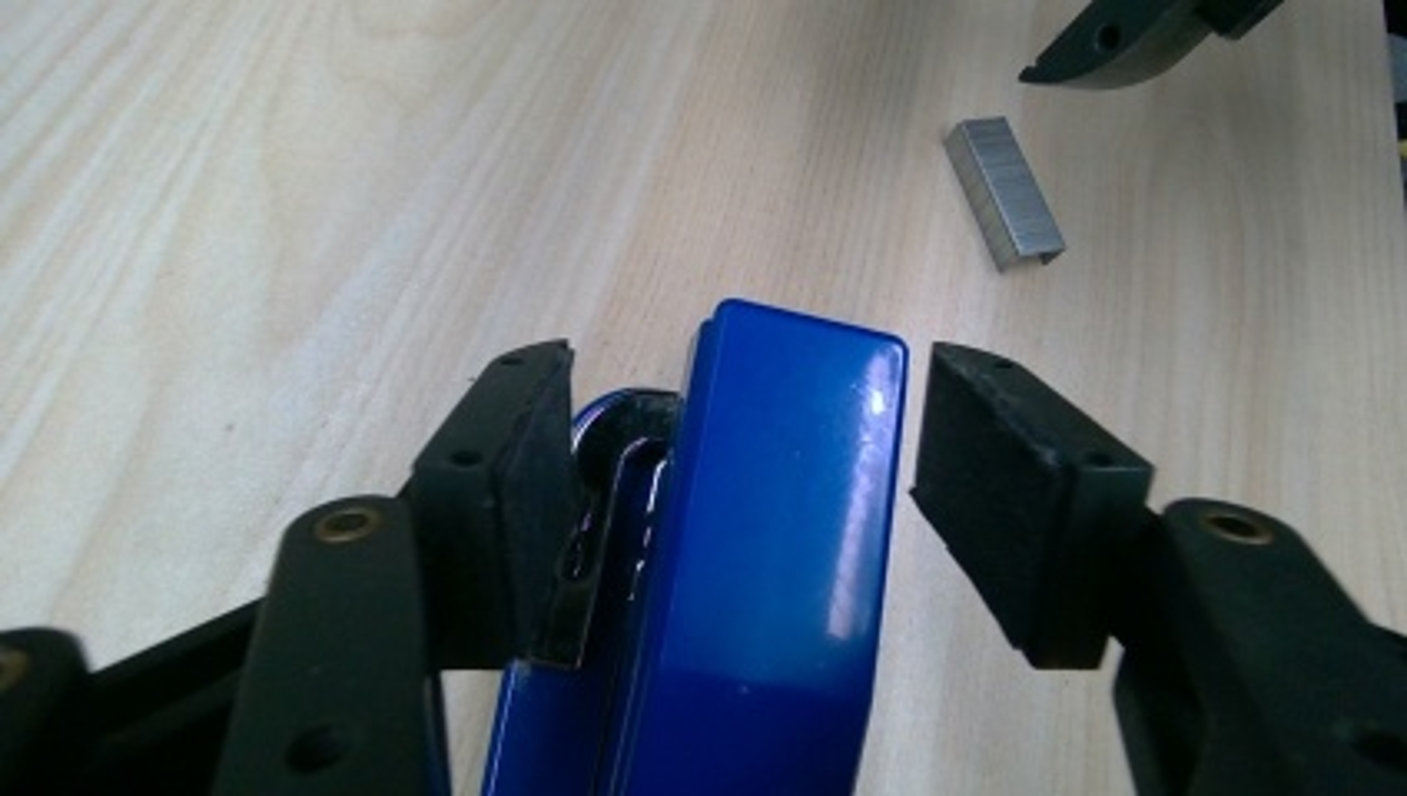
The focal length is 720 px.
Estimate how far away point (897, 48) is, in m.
0.179
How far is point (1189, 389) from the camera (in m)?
0.158
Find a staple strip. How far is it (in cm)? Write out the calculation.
Position in the image: (1003, 190)
Endpoints: (972, 208), (1035, 178)
Size in pixels = √((1035 − 972)² + (208 − 178)²) = 70 px
True size ≈ 1.5 cm
Depth = focal length × true size ÷ size in pixels = 720 × 1.5 ÷ 70 = 15.4 cm
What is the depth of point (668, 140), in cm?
15.8
